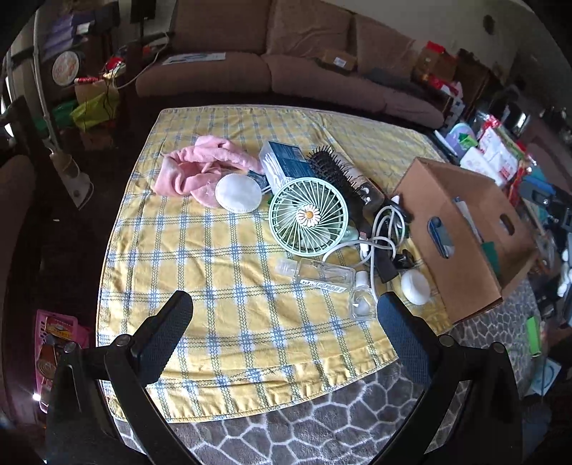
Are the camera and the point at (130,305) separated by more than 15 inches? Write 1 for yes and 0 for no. 0
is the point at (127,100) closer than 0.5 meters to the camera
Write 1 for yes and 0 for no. 0
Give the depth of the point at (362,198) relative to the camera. 267 millimeters
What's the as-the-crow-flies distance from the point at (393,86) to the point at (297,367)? 1488 millimeters
